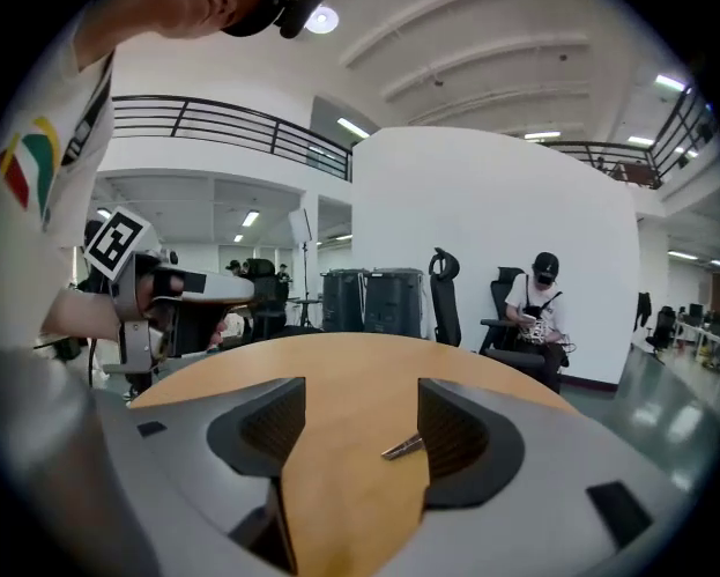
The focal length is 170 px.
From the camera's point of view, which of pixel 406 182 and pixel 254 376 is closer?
pixel 254 376

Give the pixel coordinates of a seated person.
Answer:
(534, 308)

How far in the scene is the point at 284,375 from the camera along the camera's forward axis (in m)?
0.450

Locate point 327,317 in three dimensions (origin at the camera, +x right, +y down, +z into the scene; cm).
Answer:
(-49.6, 44.4, 262.9)

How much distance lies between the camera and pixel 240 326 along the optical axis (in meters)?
2.510

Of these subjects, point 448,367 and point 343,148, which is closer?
point 448,367

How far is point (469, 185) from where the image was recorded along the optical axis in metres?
1.844

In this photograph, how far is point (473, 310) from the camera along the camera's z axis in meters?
1.908

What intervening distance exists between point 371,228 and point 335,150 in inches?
86.33

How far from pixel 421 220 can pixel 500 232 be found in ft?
3.537

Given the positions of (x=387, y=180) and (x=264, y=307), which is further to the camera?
(x=387, y=180)

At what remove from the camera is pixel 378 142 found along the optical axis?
2.795 meters

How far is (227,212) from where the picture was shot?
10.793ft

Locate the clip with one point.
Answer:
[402, 449]

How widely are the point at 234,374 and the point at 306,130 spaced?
13.242 ft

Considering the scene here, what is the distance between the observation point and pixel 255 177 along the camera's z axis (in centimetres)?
210.0

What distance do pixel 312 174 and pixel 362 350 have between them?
3188 mm

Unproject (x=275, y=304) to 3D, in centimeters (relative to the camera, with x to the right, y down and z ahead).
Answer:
(-87.7, 16.9, 170.8)

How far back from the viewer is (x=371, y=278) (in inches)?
80.54
